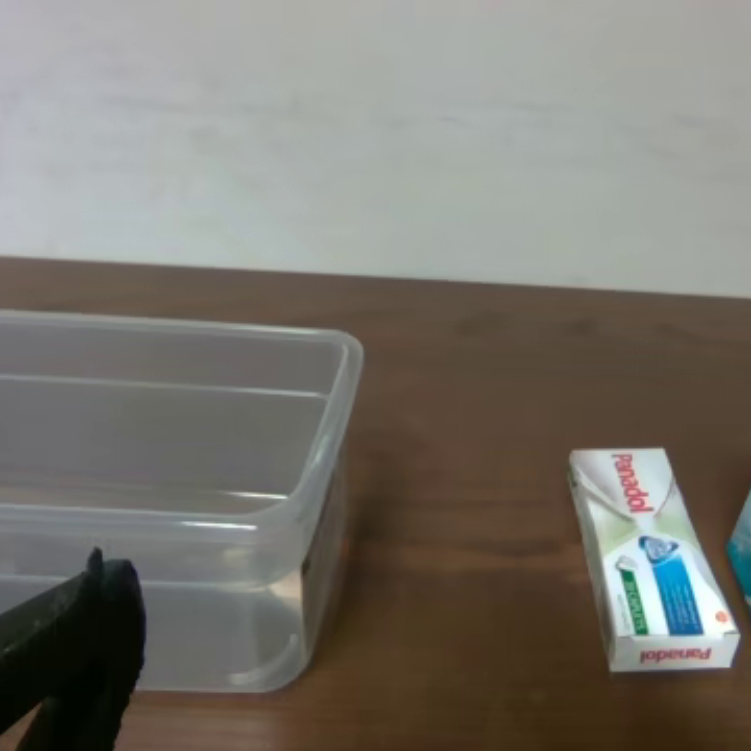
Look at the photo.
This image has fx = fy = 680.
Question: Where is the container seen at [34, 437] left-right relative to the gripper fingers, and how far? Measure in cm. Digits only. Use signs: + is right.
Answer: -22.4

Question: What's the remaining forward stroke to the container? Measure in cm. Digits only.
Answer: 22.1

Question: Please report the left/right offset of the white Panadol box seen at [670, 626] from the gripper. Measure in cm. Digits only. Use signs: + is right.
Answer: 7.7

